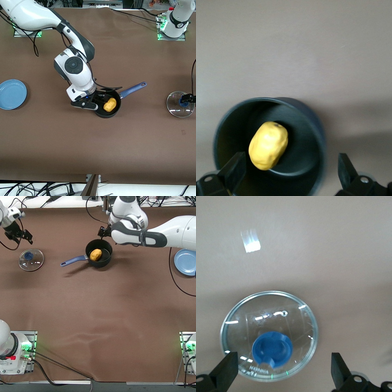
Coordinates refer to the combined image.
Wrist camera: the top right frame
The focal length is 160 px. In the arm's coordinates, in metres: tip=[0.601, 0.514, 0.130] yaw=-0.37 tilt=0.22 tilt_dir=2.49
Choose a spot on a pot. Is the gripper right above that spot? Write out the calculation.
Pot: at (304, 140)
Where the gripper would land: (311, 128)
Gap right in the picture: about -0.014 m
Gap up in the picture: about -0.026 m
Picture right, in the arm's axes = (cos(yaw), sin(yaw)) = (cos(-0.37), sin(-0.37)) = (0.932, -0.362)
Picture up, in the arm's axes = (-sin(yaw), cos(yaw)) = (0.362, 0.932)
Move = gap right * picture right + gap up * picture up = -0.014 * (0.932, -0.362) + (-0.026) * (0.362, 0.932) = (-0.022, -0.019) m
Target = tip + move = (0.601, 0.514) + (-0.022, -0.019) = (0.579, 0.495) m
Distance to move = sqrt((-0.022)^2 + (-0.019)^2) = 0.029 m
Lined up (within 0.02 m)? 0.029 >= 0.02, so no
